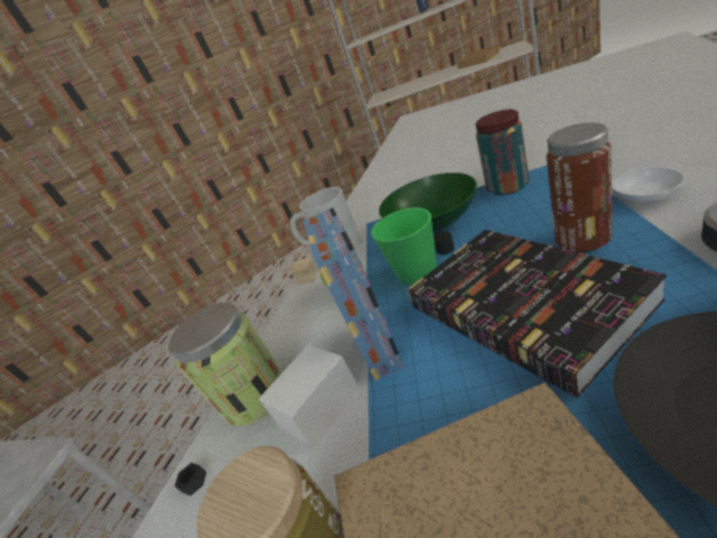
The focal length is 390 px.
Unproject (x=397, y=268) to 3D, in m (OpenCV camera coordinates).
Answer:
(0.054, -0.001, 0.539)

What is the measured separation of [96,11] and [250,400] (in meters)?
2.384

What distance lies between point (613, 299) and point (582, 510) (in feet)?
0.724

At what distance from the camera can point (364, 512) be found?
0.836ft

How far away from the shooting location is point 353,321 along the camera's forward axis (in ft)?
1.274

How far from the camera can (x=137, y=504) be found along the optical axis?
1392 mm

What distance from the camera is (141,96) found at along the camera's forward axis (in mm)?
2126

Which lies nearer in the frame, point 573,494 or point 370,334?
point 573,494

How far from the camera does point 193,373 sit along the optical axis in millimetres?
397

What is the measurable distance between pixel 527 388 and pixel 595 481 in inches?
5.50

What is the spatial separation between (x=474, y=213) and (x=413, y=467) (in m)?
0.475

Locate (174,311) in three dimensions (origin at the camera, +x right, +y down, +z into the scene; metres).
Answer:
(-1.205, 0.275, 2.540)

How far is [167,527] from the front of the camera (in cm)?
37.7

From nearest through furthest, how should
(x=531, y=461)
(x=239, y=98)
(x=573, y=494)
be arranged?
(x=573, y=494) < (x=531, y=461) < (x=239, y=98)

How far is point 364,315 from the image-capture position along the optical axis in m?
0.388

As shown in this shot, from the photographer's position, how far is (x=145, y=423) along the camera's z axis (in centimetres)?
188.6

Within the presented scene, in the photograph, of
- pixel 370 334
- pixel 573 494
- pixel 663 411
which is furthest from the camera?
pixel 370 334

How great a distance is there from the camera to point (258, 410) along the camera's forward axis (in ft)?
1.427

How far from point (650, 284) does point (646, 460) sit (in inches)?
6.52

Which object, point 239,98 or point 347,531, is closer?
point 347,531

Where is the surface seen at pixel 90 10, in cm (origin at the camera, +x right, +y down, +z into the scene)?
(-132.3, -127.4, 191.6)

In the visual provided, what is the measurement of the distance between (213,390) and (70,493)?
1.880 m

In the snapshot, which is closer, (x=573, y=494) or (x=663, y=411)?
(x=573, y=494)
